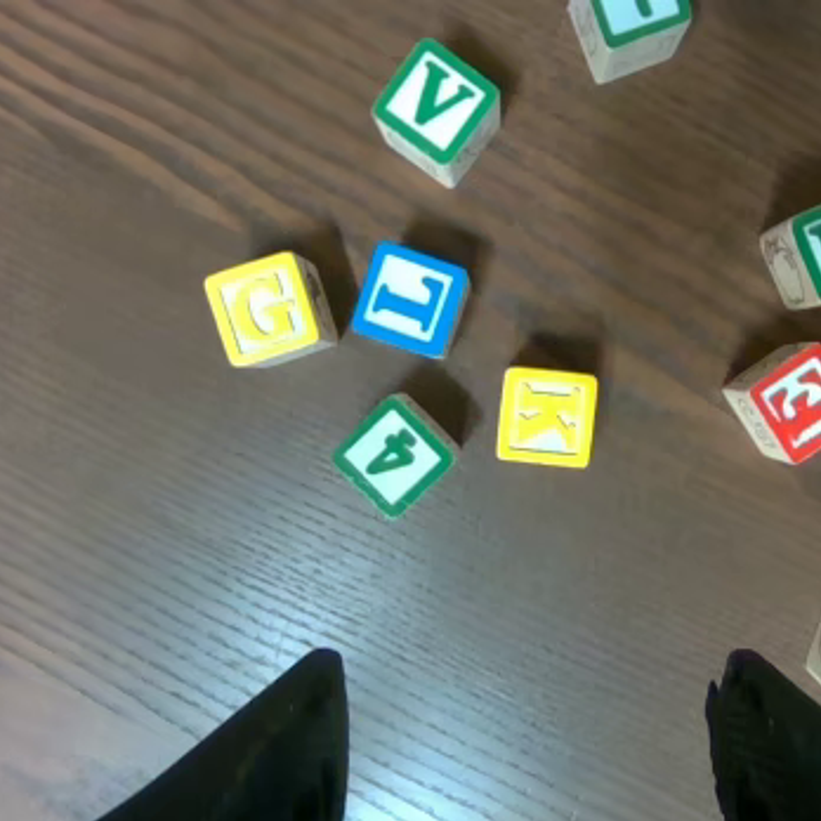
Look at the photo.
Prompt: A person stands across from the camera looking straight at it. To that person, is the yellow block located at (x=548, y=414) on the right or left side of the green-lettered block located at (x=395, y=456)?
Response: Left

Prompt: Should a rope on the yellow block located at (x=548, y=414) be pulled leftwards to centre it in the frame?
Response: Yes

